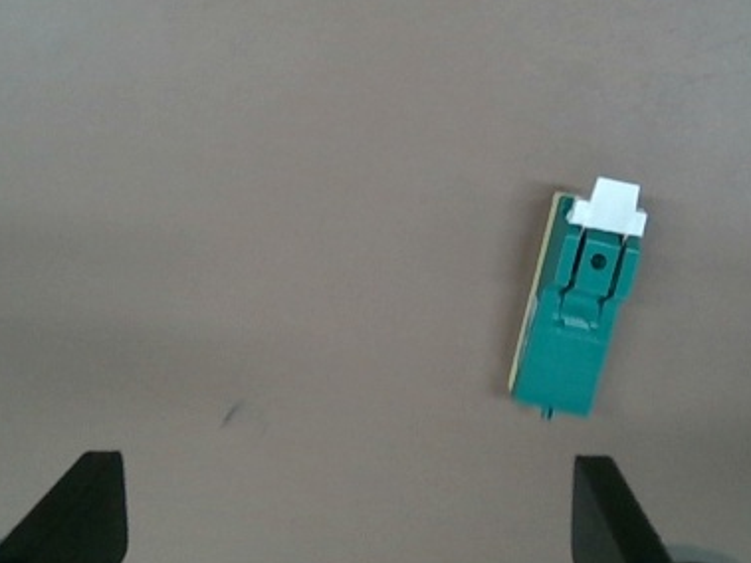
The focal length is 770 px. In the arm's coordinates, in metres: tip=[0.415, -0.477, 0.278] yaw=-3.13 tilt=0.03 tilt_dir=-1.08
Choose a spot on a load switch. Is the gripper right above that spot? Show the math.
Load switch: at (581, 318)
Going straight down, the gripper lands at: (387, 285)
Gap right in the picture ~ 0.106 m
Gap up in the picture ~ -0.014 m
Picture right, in the arm's axes = (cos(yaw), sin(yaw)) = (cos(-3.13), sin(-3.13)) = (-1.000, -0.012)
Picture up, in the arm's axes = (-sin(yaw), cos(yaw)) = (0.012, -1.000)
Move = gap right * picture right + gap up * picture up = 0.106 * (-1.000, -0.012) + (-0.014) * (0.012, -1.000) = (-0.106, 0.013) m
Goal = tip + move = (0.415, -0.477) + (-0.106, 0.013) = (0.309, -0.464) m
Length of the move = sqrt((-0.106)**2 + 0.013**2) = 0.107 m
Lined up (within 0.02 m)? 0.107 >= 0.02, so no
